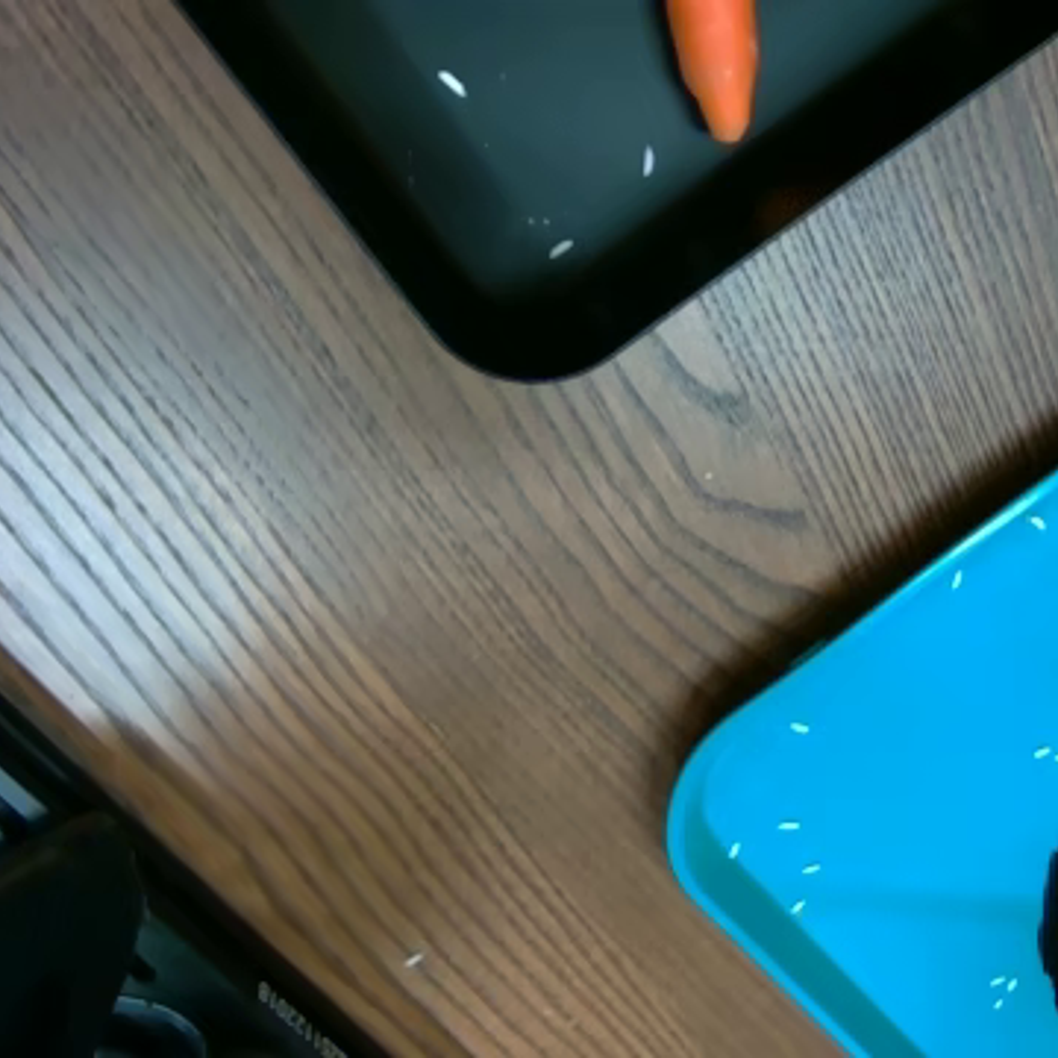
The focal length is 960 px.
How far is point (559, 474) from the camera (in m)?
0.244
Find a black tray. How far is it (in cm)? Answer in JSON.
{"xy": [468, 177], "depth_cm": 20.9}
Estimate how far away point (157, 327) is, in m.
0.216
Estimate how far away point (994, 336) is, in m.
0.245
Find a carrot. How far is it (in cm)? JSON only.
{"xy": [730, 69], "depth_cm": 19.3}
